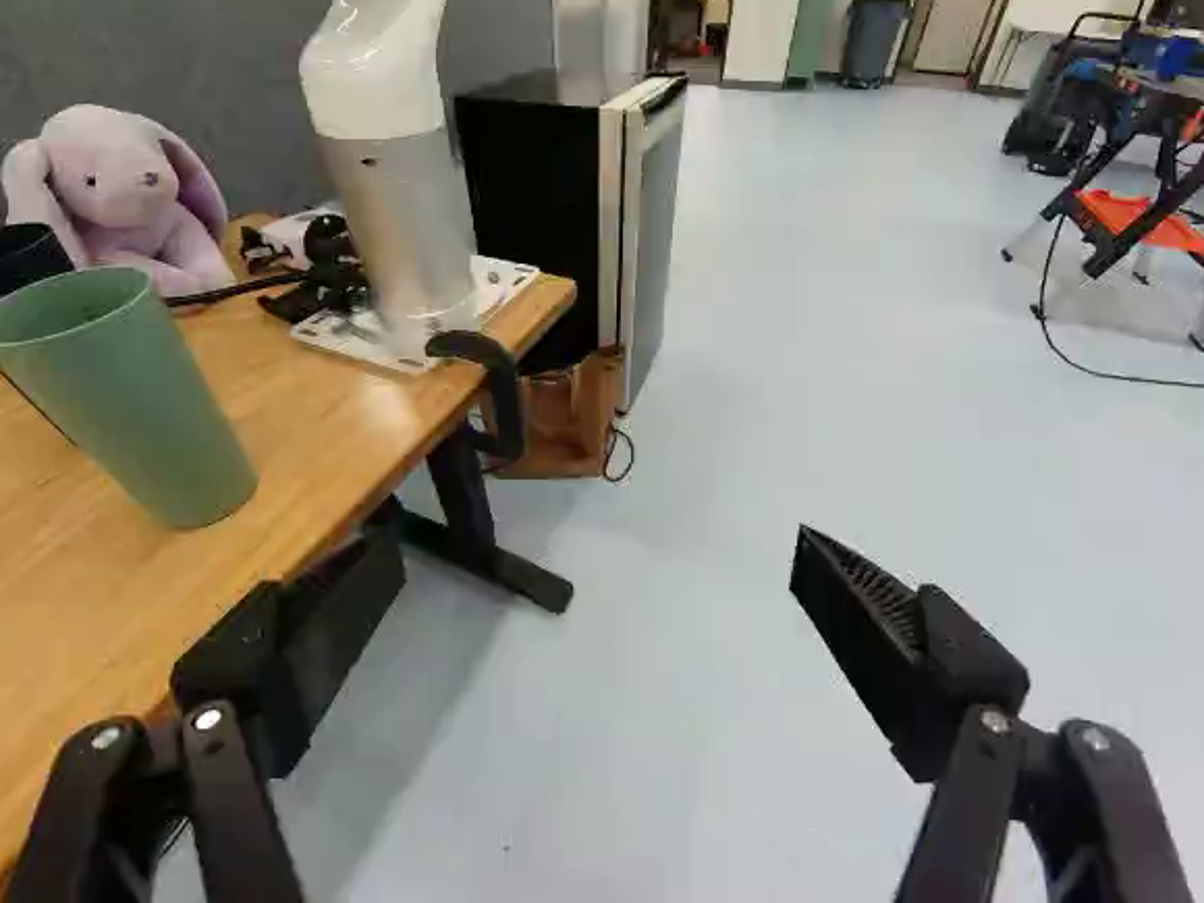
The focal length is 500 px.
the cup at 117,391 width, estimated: 9 cm
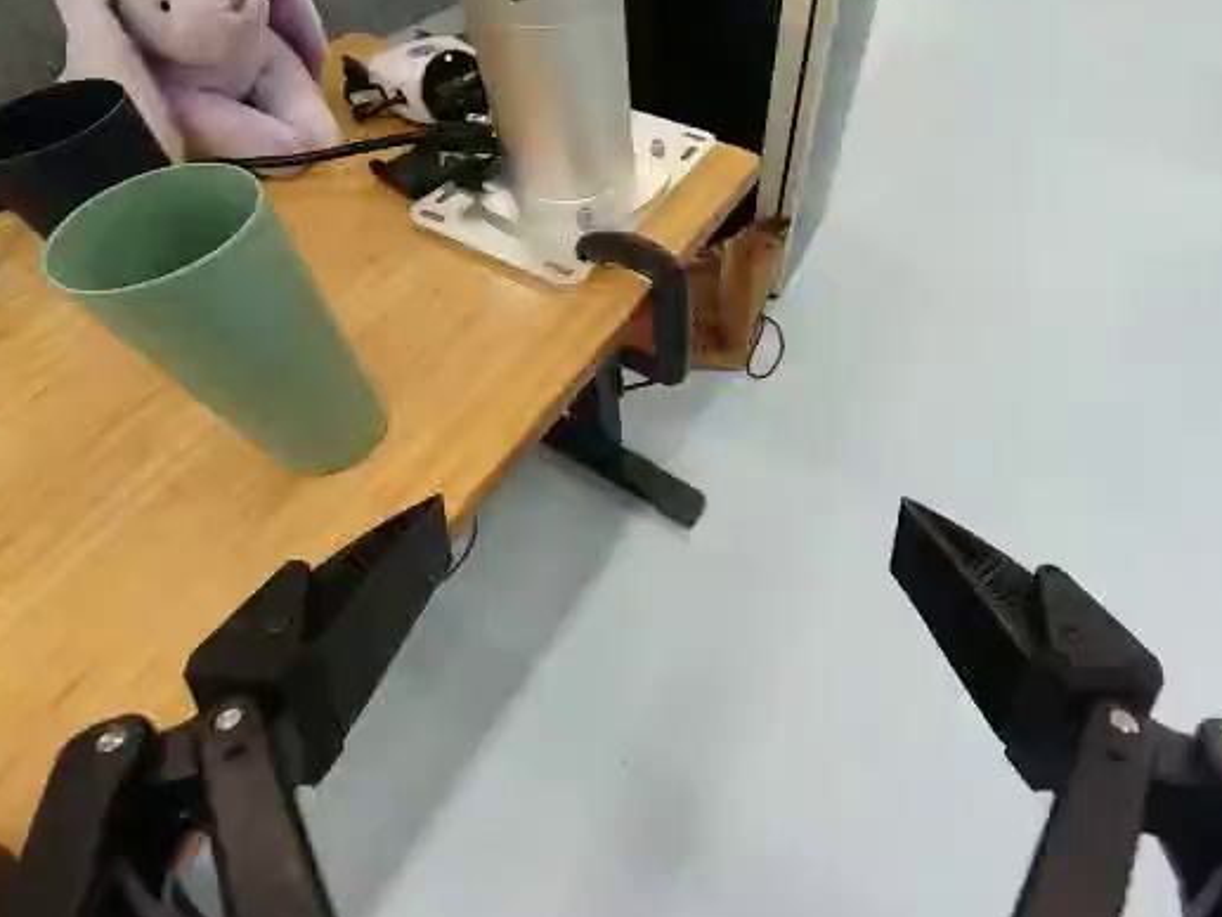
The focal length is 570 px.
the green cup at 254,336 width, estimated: 8 cm
